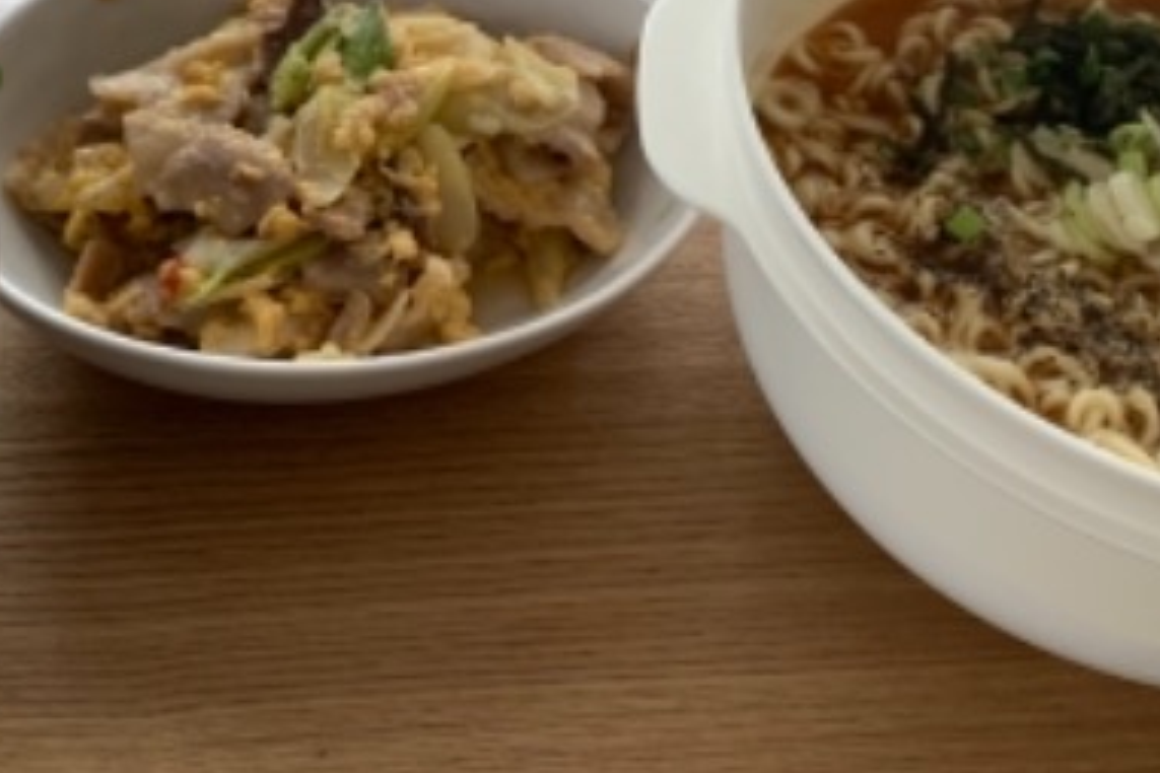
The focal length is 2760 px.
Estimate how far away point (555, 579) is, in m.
0.552
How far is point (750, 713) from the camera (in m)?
0.532
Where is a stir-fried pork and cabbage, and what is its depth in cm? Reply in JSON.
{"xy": [330, 181], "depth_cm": 57.3}
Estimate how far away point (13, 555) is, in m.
0.552
